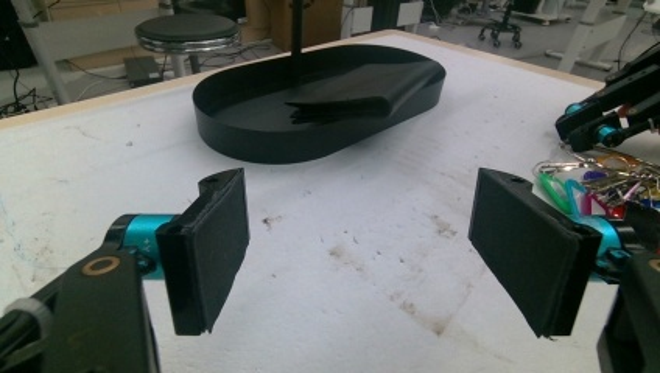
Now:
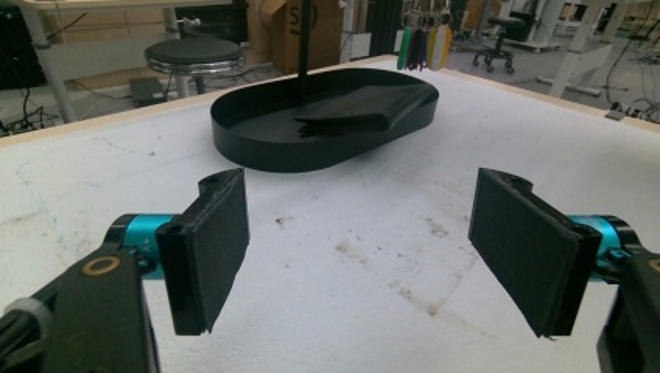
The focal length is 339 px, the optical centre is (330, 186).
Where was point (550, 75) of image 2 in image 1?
[559, 49]
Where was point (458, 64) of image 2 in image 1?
[463, 39]
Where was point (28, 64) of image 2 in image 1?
[18, 44]
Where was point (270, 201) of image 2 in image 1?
[257, 197]
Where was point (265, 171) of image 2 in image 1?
[253, 163]
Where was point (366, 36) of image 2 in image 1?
[368, 10]
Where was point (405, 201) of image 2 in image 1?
[408, 195]
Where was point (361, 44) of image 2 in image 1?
[363, 18]
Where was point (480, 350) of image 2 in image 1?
out of view
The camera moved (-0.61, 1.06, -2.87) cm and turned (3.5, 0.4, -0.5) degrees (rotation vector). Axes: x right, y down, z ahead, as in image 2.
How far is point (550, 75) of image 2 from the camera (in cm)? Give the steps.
In image 1: (559, 49)
Lens distortion: small
Corrected for the turn = (559, 49) rotated by (-3.5, -0.4, 0.5) degrees = (552, 75)
Parallax in x = 552 - 550 = 2 px, too small to triangulate
Depth: about 315.2 cm
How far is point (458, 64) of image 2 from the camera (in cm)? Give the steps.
In image 1: (463, 39)
Lens distortion: small
Corrected for the turn = (463, 39) rotated by (-3.5, -0.4, 0.5) degrees = (458, 64)
Parallax in x = 458 - 458 = 0 px, too small to triangulate
Depth: about 325.3 cm
